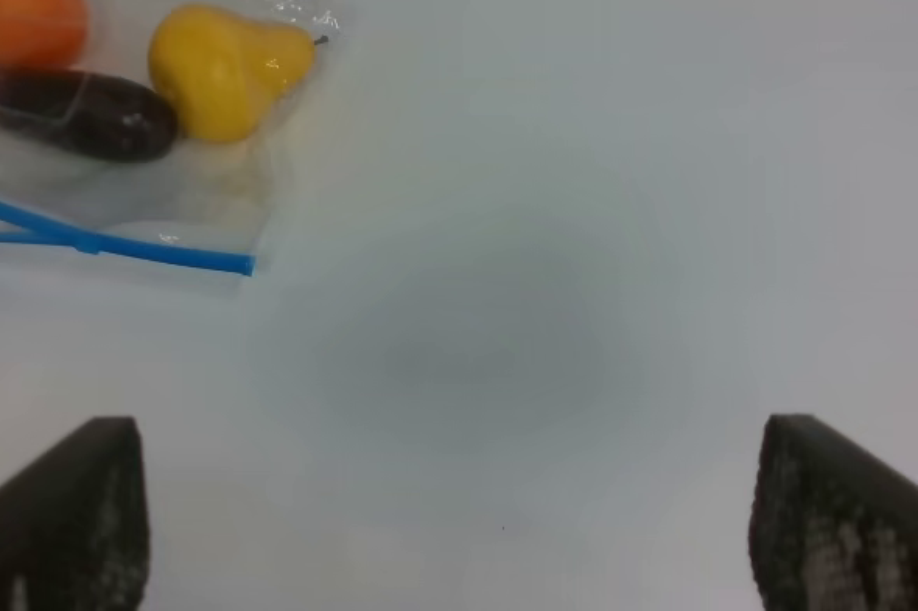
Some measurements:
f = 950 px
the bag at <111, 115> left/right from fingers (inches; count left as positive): +6.2
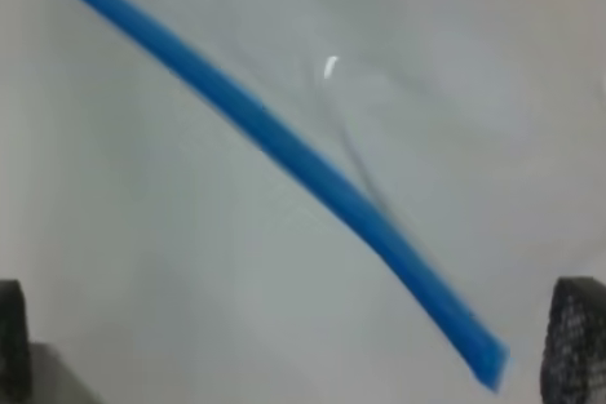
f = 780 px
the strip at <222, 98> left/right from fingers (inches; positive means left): +0.6
